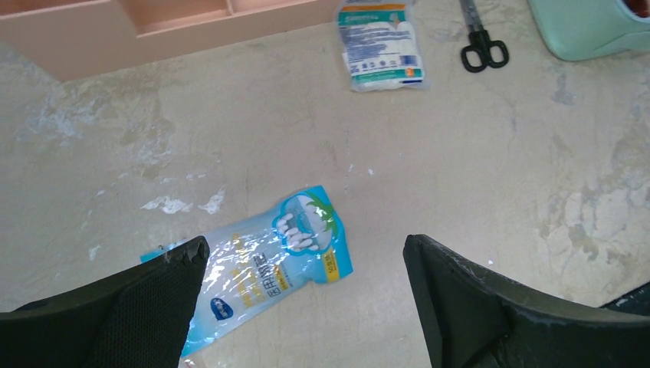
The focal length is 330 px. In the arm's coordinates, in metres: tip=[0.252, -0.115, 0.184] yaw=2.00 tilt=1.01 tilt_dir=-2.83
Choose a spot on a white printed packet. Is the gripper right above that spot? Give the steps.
White printed packet: at (382, 57)
Where the gripper would land: (287, 242)
Error right in the picture ≈ 0.092 m
Error up in the picture ≈ 0.189 m
Picture right, in the arm's axes = (cos(yaw), sin(yaw)) = (cos(2.00), sin(2.00)) = (-0.416, 0.909)
Picture up, in the arm's axes = (-sin(yaw), cos(yaw)) = (-0.909, -0.416)
Move = error right × picture right + error up × picture up = 0.092 × (-0.416, 0.909) + 0.189 × (-0.909, -0.416) = (-0.210, 0.005) m
Target = tip + move = (0.252, -0.115) + (-0.210, 0.005) = (0.042, -0.110) m
Distance to move = √((-0.210)² + 0.005²) = 0.210 m
Lined up (within 0.02 m)? 0.210 ≥ 0.02, so no
